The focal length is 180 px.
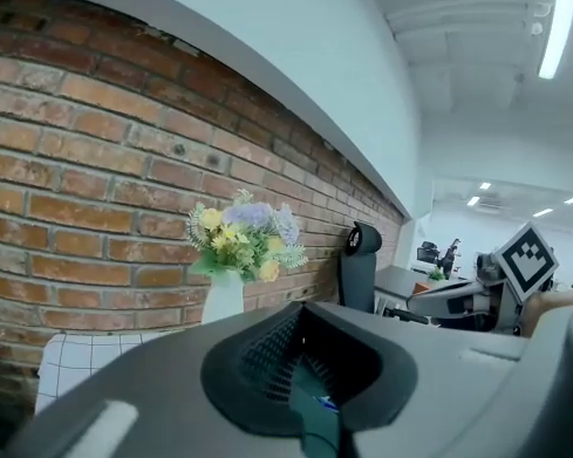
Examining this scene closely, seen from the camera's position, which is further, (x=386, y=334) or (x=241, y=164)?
(x=241, y=164)

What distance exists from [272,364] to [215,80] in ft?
1.764

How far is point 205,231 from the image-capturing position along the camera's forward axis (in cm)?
29.0

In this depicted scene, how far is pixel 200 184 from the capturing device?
0.396 m

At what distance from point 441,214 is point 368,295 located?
5.617 metres

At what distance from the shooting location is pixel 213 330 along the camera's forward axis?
0.076 metres

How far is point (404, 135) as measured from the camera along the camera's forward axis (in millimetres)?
1188

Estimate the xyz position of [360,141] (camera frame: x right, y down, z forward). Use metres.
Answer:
(0.293, -0.352, 0.618)

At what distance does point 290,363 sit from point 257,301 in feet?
1.765

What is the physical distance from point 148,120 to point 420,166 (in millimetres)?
2929

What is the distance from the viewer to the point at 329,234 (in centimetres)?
83.9

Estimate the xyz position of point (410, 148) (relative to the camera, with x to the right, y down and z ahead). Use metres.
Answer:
(1.249, -0.809, 1.424)

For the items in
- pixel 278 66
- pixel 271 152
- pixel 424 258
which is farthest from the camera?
pixel 424 258

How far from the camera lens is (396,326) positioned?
7.3cm

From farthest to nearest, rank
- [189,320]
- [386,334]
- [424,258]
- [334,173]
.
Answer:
[424,258] → [334,173] → [189,320] → [386,334]

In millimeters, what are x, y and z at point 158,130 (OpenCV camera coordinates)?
(-275, -202, 301)

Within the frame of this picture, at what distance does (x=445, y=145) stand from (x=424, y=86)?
90.9 cm

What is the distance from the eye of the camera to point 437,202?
4.440m

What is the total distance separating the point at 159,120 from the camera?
0.295m

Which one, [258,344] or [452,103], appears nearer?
[258,344]

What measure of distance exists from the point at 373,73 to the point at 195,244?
1.056m

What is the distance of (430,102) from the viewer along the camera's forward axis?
1.671 m
